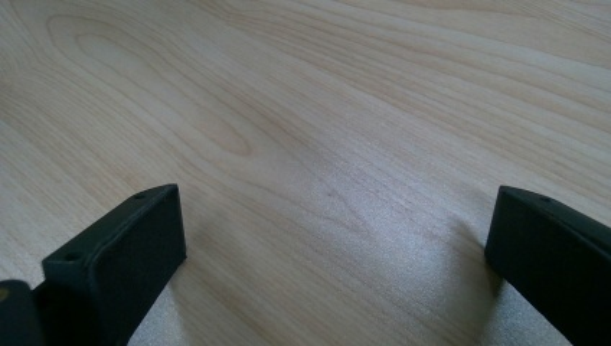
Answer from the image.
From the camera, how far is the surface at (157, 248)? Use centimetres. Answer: 7.2 cm.
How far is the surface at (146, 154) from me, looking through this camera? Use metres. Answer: 0.113 m.
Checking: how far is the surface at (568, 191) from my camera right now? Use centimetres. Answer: 10.6 cm.
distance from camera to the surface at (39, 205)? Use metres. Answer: 0.104 m.
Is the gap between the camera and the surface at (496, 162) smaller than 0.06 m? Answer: No.
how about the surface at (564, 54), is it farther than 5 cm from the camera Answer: Yes.
